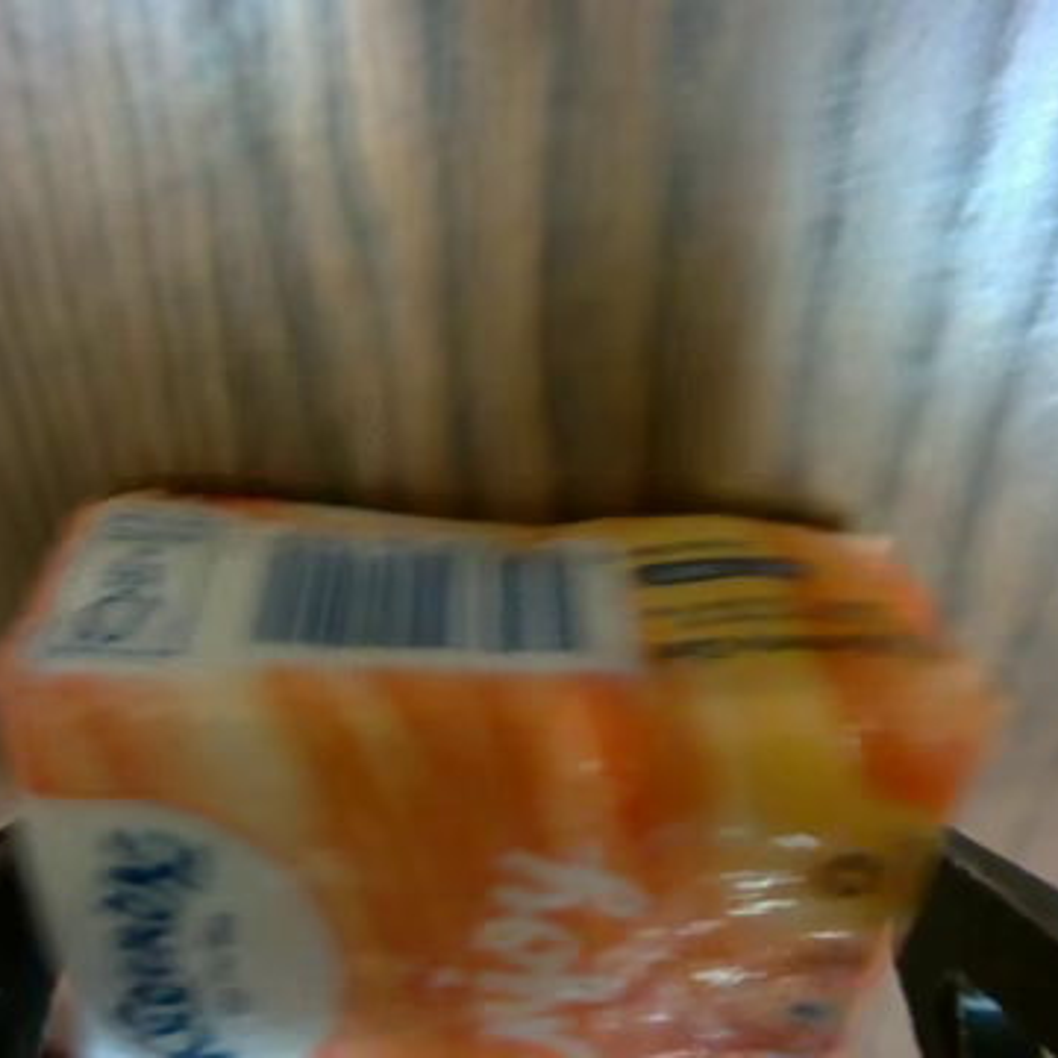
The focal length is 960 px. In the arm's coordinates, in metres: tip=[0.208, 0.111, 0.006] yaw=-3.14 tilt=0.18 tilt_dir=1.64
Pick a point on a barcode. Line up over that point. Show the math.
Barcode: pixel (357, 592)
Spot straight below the gripper: (474, 874)
Gap right in the picture ≈ -0.010 m
Gap up in the picture ≈ 0.034 m
Picture right, in the arm's axes = (cos(yaw), sin(yaw)) = (cos(-3.14), sin(-3.14)) = (-1.000, -0.002)
Picture up, in the arm's axes = (-sin(yaw), cos(yaw)) = (0.002, -1.000)
Move = gap right · picture right + gap up · picture up = -0.010 · (-1.000, -0.002) + 0.034 · (0.002, -1.000) = (0.010, -0.034) m
New position = tip + move = (0.208, 0.111) + (0.010, -0.034) = (0.218, 0.077) m
Distance to move = √(0.010² + (-0.034)²) = 0.035 m
Lined up to begin with (within 0.02 m)? 0.035 ≥ 0.02, so no
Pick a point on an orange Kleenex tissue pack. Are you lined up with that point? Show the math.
Orange Kleenex tissue pack: pixel (495, 789)
Spot straight below the gripper: (474, 874)
Gap right in the picture ≈ 0.001 m
Gap up in the picture ≈ 0.026 m
Picture right, in the arm's axes = (cos(yaw), sin(yaw)) = (cos(-3.14), sin(-3.14)) = (-1.000, -0.002)
Picture up, in the arm's axes = (-sin(yaw), cos(yaw)) = (0.002, -1.000)
Move = gap right · picture right + gap up · picture up = 0.001 · (-1.000, -0.002) + 0.026 · (0.002, -1.000) = (-0.001, -0.026) m
New position = tip + move = (0.208, 0.111) + (-0.001, -0.026) = (0.207, 0.085) m
Distance to move = √((-0.001)² + (-0.026)²) = 0.026 m
Lined up (within 0.02 m)? 0.026 ≥ 0.02, so no
